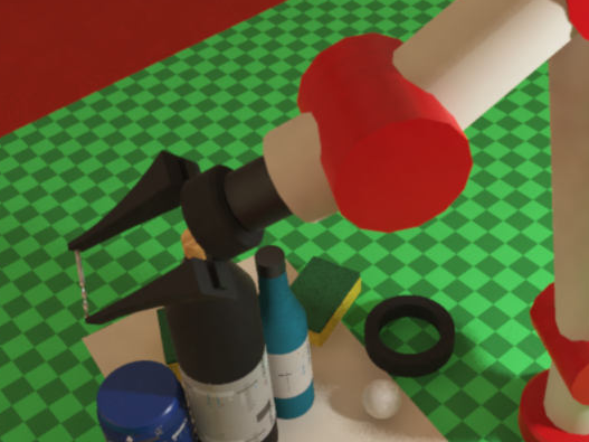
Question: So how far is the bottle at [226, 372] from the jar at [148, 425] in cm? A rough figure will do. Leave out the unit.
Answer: 10

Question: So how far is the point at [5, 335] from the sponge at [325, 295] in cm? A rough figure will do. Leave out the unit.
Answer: 40

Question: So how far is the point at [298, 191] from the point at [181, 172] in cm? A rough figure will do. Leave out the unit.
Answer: 11

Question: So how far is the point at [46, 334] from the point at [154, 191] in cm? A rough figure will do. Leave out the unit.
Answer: 57

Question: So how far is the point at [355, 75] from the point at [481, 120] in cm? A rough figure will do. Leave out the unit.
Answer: 87

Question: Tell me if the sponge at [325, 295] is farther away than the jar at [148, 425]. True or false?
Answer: True

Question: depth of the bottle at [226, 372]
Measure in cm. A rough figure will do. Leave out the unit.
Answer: 88

